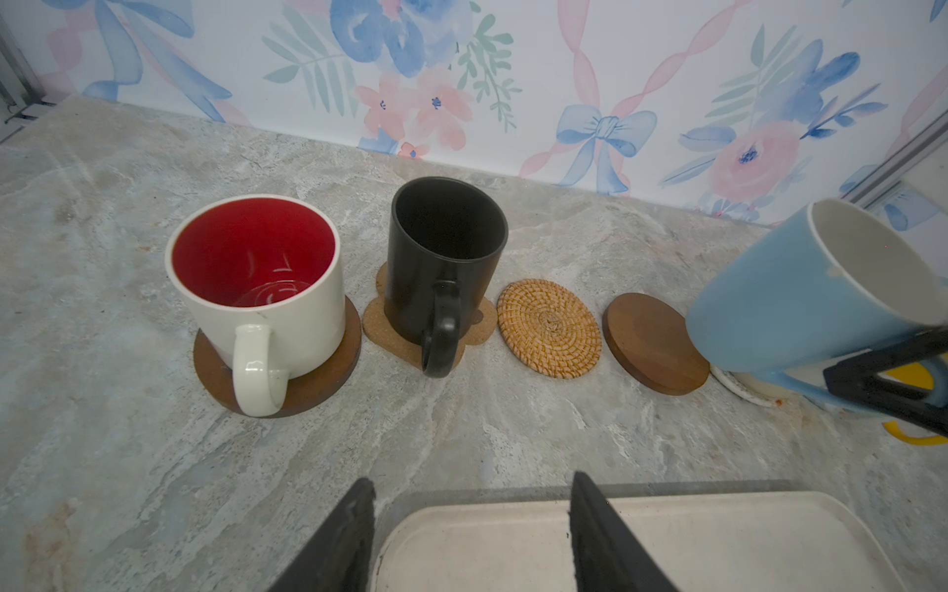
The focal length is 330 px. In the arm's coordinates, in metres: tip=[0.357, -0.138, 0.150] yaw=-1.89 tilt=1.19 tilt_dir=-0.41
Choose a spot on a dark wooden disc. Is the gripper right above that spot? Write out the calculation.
Dark wooden disc: pixel (643, 327)
Spot straight below the gripper: (411, 555)
Error right in the picture ≈ 0.217 m
Error up in the picture ≈ 0.180 m
Picture right, in the arm's axes = (cos(yaw), sin(yaw)) = (cos(-1.89), sin(-1.89)) = (-0.314, -0.949)
Picture up, in the arm's axes = (-sin(yaw), cos(yaw)) = (0.949, -0.314)
Move = error right * picture right + error up * picture up = 0.217 * (-0.314, -0.949) + 0.180 * (0.949, -0.314) = (0.103, -0.262) m
New position = tip + move = (0.357, -0.138) + (0.103, -0.262) = (0.460, -0.400) m
Length of the move = sqrt(0.103^2 + (-0.262)^2) = 0.282 m
Lined up (within 0.02 m)? 0.282 >= 0.02, so no
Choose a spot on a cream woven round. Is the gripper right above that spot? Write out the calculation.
Cream woven round: pixel (551, 334)
Spot straight below the gripper: (411, 555)
Error right in the picture ≈ 0.115 m
Error up in the picture ≈ 0.160 m
Picture right, in the arm's axes = (cos(yaw), sin(yaw)) = (cos(-1.89), sin(-1.89)) = (-0.314, -0.949)
Picture up, in the arm's axes = (-sin(yaw), cos(yaw)) = (0.949, -0.314)
Move = error right * picture right + error up * picture up = 0.115 * (-0.314, -0.949) + 0.160 * (0.949, -0.314) = (0.116, -0.159) m
New position = tip + move = (0.357, -0.138) + (0.116, -0.159) = (0.473, -0.297) m
Length of the move = sqrt(0.116^2 + (-0.159)^2) = 0.197 m
Lined up (within 0.02 m)? 0.197 >= 0.02, so no
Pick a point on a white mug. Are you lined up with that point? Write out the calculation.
White mug: pixel (252, 253)
Spot straight below the gripper: (411, 555)
Error right in the picture ≈ -0.126 m
Error up in the picture ≈ 0.146 m
Picture right, in the arm's axes = (cos(yaw), sin(yaw)) = (cos(-1.89), sin(-1.89)) = (-0.314, -0.949)
Picture up, in the arm's axes = (-sin(yaw), cos(yaw)) = (0.949, -0.314)
Move = error right * picture right + error up * picture up = -0.126 * (-0.314, -0.949) + 0.146 * (0.949, -0.314) = (0.178, 0.074) m
New position = tip + move = (0.357, -0.138) + (0.178, 0.074) = (0.535, -0.064) m
Length of the move = sqrt(0.178^2 + 0.074^2) = 0.193 m
Lined up (within 0.02 m)? 0.193 >= 0.02, so no
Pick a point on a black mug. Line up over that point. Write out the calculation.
Black mug: pixel (449, 223)
Spot straight below the gripper: (411, 555)
Error right in the picture ≈ 0.003 m
Error up in the picture ≈ 0.199 m
Picture right, in the arm's axes = (cos(yaw), sin(yaw)) = (cos(-1.89), sin(-1.89)) = (-0.314, -0.949)
Picture up, in the arm's axes = (-sin(yaw), cos(yaw)) = (0.949, -0.314)
Move = error right * picture right + error up * picture up = 0.003 * (-0.314, -0.949) + 0.199 * (0.949, -0.314) = (0.188, -0.065) m
New position = tip + move = (0.357, -0.138) + (0.188, -0.065) = (0.545, -0.203) m
Length of the move = sqrt(0.188^2 + (-0.065)^2) = 0.199 m
Already lined up (within 0.02 m)? 0.199 >= 0.02, so no
